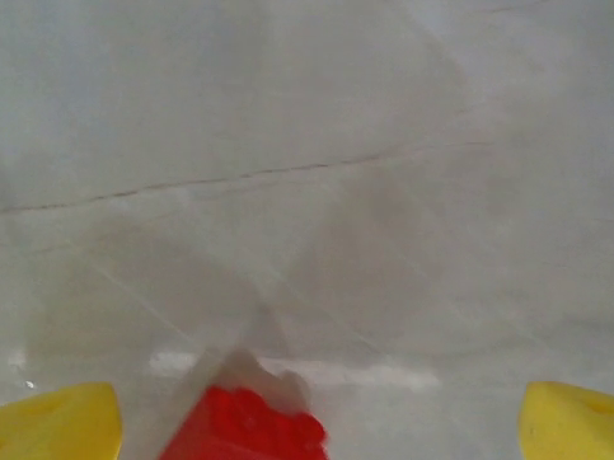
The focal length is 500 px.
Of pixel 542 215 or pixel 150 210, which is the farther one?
pixel 542 215

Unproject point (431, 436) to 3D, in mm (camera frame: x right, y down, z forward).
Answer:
(34, 56, 135)

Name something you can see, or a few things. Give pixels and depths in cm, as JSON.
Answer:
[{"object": "table", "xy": [323, 104], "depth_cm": 9.7}]

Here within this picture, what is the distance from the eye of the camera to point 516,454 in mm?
145

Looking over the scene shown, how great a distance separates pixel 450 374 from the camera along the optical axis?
12.8cm

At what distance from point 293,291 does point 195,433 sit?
37 mm

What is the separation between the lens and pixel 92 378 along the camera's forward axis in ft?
0.349

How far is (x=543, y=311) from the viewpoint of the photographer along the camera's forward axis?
0.128 m

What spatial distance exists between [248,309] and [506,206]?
63 millimetres

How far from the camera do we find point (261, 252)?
10.5 cm

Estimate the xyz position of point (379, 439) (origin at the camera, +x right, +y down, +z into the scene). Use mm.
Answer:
(19, 55, 131)

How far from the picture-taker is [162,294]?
103 millimetres

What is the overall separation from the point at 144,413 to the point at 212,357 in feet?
0.066

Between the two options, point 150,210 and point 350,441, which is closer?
point 150,210

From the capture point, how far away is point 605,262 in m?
0.127

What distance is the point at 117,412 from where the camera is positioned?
0.094 m

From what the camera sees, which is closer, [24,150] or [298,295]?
[24,150]
